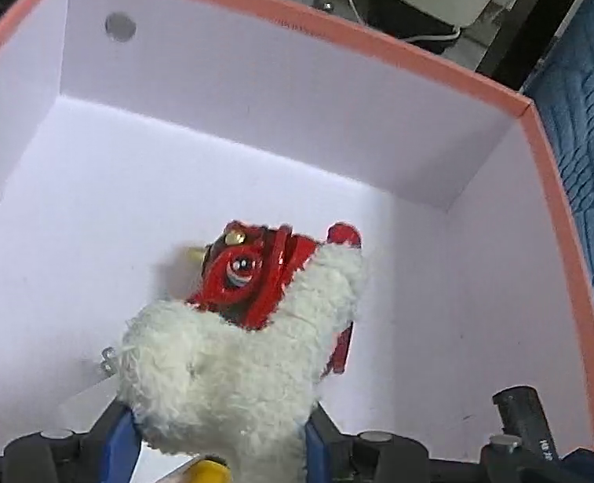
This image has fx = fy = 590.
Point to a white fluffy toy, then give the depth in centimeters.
(243, 361), 15.0 cm
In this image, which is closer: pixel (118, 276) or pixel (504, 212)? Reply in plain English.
Out of pixel (118, 276) and pixel (504, 212), closest to the camera is pixel (118, 276).
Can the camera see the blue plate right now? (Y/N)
N
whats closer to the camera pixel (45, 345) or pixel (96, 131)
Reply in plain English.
Measured from the camera, the closer of pixel (45, 345) and pixel (96, 131) is pixel (45, 345).
